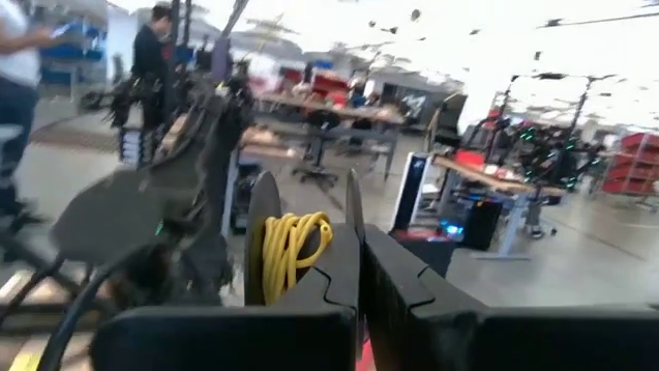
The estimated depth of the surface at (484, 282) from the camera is 286.7 cm.
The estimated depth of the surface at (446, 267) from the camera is 268.1 cm.
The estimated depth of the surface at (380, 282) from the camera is 7.7 cm.
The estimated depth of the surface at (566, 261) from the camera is 351.3 cm.
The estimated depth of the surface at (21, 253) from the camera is 50.5 cm.
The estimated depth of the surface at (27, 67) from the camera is 207.0 cm.
